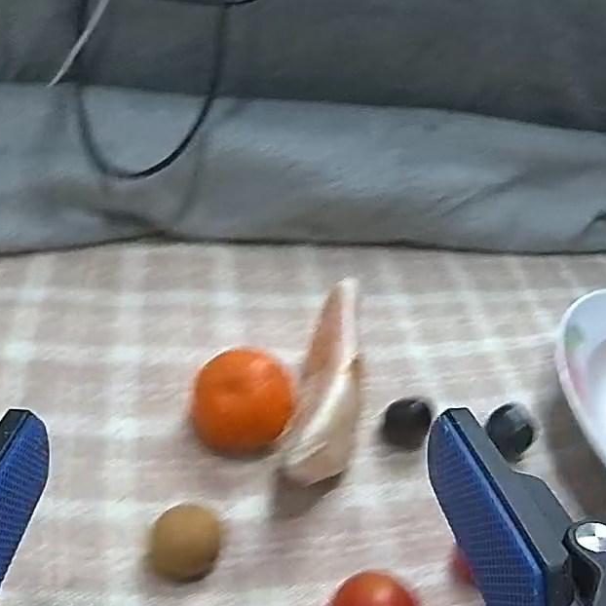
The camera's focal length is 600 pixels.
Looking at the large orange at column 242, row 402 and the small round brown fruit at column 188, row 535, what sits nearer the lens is the small round brown fruit.
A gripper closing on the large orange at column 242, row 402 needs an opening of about 4.0 centimetres.
